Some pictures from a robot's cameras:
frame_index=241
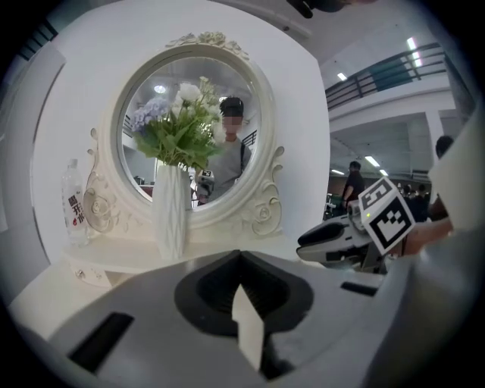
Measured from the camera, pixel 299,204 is forty-five centimetres away.
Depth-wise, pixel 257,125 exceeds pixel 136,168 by ten centimetres.
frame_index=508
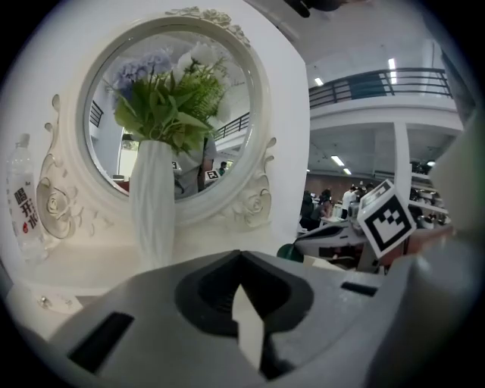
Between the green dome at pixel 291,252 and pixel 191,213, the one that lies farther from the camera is pixel 191,213.
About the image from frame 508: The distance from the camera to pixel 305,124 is fifty-five centimetres.
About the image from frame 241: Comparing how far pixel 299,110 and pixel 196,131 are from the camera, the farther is pixel 299,110.
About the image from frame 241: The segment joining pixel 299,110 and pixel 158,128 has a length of fifty-three centimetres.
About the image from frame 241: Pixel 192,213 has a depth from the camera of twenty-nine centimetres.
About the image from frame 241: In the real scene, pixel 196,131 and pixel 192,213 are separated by twenty centimetres, point to point.
